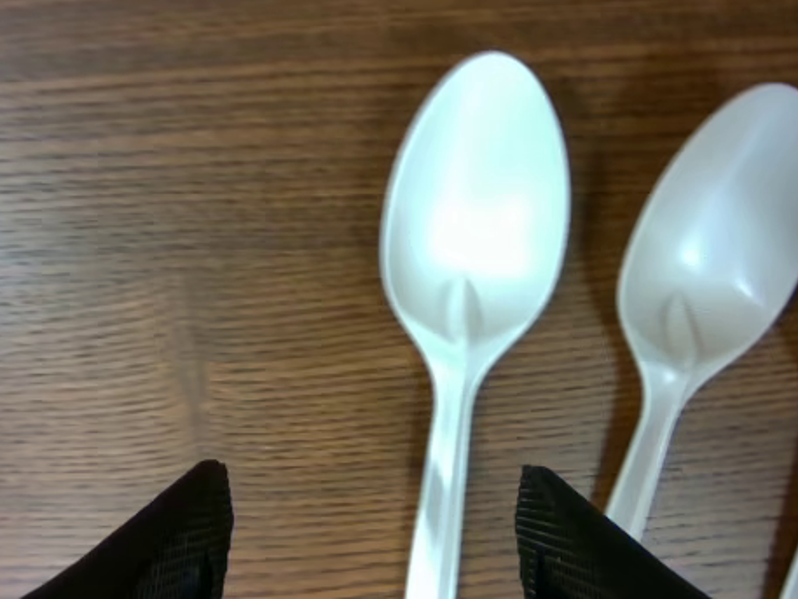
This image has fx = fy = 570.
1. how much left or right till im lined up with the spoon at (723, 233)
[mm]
73 mm to the right
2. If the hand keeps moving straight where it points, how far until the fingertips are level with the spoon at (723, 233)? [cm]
about 3.9 cm
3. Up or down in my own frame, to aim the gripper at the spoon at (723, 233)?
up
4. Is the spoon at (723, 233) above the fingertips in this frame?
yes
